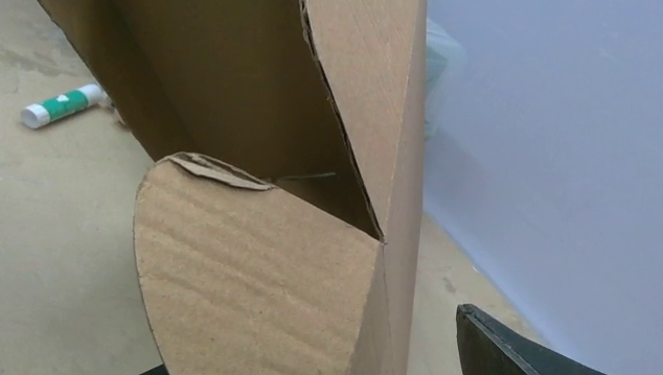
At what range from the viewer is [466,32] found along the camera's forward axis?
60.1cm

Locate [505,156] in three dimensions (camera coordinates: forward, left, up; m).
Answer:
(0.575, -0.227, 0.041)

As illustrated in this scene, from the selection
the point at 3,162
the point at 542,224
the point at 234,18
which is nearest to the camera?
the point at 234,18

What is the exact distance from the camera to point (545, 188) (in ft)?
1.767

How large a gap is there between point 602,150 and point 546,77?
0.362 ft

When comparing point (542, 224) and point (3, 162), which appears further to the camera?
point (542, 224)

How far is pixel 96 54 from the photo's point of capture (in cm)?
29.7

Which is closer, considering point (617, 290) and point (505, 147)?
point (617, 290)

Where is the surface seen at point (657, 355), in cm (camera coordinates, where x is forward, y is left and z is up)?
(45.8, -36.0, -18.6)

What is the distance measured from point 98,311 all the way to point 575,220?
49.3 centimetres

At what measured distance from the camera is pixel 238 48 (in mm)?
313

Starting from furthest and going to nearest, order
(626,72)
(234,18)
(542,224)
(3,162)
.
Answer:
(542,224)
(626,72)
(3,162)
(234,18)

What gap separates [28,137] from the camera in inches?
17.26

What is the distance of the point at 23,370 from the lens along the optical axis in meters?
0.289

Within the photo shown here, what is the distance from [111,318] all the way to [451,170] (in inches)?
18.05

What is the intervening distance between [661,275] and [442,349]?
25.4 cm

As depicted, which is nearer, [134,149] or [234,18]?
[234,18]

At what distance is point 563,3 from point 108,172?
0.518 meters

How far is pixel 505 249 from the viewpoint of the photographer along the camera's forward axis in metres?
0.581

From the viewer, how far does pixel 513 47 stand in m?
0.555

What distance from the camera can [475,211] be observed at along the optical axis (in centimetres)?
61.1

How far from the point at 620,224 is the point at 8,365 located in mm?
559

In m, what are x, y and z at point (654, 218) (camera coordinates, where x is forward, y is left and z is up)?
(0.454, -0.347, -0.033)
